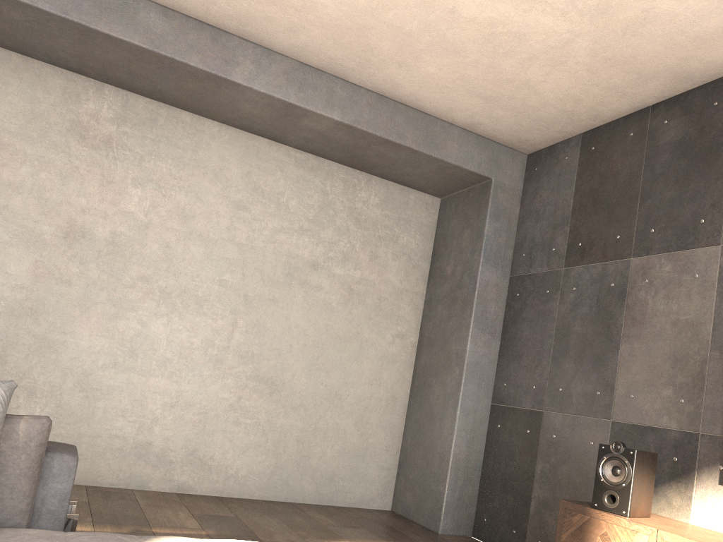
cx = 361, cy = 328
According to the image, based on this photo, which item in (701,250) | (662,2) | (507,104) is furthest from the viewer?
(507,104)

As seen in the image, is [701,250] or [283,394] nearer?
[701,250]

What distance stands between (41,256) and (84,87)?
1212 millimetres

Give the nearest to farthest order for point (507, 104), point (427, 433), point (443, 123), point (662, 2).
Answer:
point (662, 2), point (507, 104), point (443, 123), point (427, 433)

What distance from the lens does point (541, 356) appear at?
444 cm

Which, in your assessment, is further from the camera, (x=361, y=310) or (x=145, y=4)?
(x=361, y=310)

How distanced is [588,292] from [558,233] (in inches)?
23.5

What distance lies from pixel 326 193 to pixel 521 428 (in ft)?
7.85

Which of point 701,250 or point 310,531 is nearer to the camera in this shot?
point 701,250

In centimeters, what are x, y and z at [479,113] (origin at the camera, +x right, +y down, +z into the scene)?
(85, -155, 450)

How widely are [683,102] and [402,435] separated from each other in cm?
320

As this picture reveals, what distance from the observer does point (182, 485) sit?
453 centimetres

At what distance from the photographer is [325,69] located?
425 cm

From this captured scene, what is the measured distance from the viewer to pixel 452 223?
5.31 meters

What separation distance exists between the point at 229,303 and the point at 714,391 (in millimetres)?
3232

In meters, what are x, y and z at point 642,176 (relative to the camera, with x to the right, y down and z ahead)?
(1.78, -0.96, 3.95)

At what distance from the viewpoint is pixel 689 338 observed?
3.43 meters

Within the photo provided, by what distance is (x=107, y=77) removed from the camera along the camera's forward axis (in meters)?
4.25

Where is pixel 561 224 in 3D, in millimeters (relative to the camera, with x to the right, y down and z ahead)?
(1454, -756, 4529)

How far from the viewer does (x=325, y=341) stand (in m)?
5.05

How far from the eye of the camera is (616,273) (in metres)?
3.98

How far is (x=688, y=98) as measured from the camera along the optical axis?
376 centimetres

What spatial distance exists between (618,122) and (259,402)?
10.7 ft
